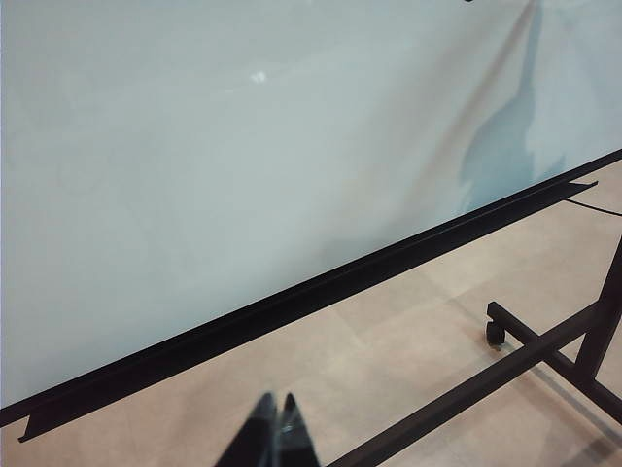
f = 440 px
Question: How far into the scene is the surface at (381, 363), counting from the camera in cm? Reply in plain English.
Answer: Depth: 124 centimetres.

Question: How much extra distance from the camera does the surface at (377, 429) have compared with the surface at (211, 258) in cm? Reply in plain English.
Answer: By about 71 centimetres.

Question: does the camera sit more than 60 centimetres from the surface at (87, 89)
Reply YES or NO.
Answer: NO

Question: depth of the surface at (67, 220)
Answer in cm. Reply in plain English.
Answer: About 31 centimetres from the camera.

Question: What is the distance between the surface at (381, 363) and the surface at (175, 181), measured point to point in cm? Reply in plain English.
Answer: It comes to 104 centimetres.

Question: So how far away from us is the surface at (93, 113) in this picture in cm? Reply in plain English.
Answer: Depth: 28 centimetres.

